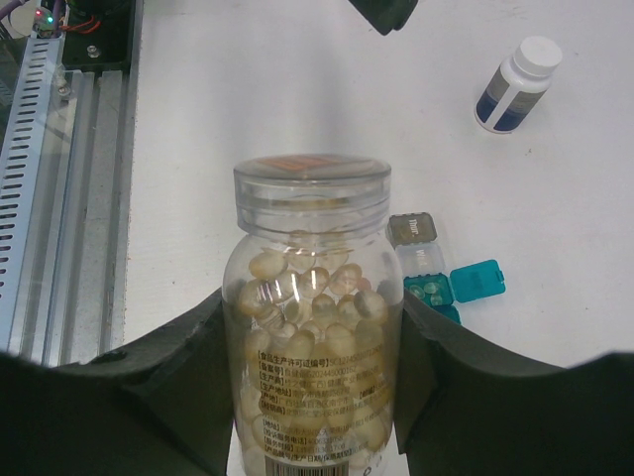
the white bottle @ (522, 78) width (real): 0.049 metres
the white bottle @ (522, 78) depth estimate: 0.354 metres
